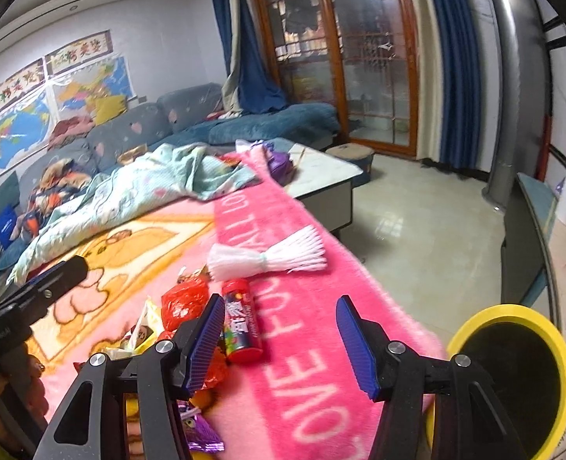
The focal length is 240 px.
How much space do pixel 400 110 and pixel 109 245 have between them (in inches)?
94.08

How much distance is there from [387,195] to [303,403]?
152.9 centimetres

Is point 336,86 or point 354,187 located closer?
point 354,187

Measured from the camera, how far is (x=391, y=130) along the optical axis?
6.789ft

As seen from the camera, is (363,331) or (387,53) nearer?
(363,331)

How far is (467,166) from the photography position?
147.1 cm

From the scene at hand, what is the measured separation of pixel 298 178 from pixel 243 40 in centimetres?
227.8

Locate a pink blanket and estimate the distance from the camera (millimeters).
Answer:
[306,379], 182 millimeters

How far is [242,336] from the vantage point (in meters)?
0.20

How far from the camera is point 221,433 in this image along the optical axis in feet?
0.47

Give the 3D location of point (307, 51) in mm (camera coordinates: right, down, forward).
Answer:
(273, -1941, 2055)

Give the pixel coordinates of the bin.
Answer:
[556, 359]

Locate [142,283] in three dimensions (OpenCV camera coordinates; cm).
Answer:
(-21.4, 8.0, 31.4)

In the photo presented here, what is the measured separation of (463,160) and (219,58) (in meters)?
3.08

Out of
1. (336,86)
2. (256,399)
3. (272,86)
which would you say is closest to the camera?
(256,399)

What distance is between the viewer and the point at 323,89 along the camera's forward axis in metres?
2.24

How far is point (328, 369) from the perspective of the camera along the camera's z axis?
18.7 centimetres

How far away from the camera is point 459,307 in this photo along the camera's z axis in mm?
738

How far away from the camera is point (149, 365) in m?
0.06
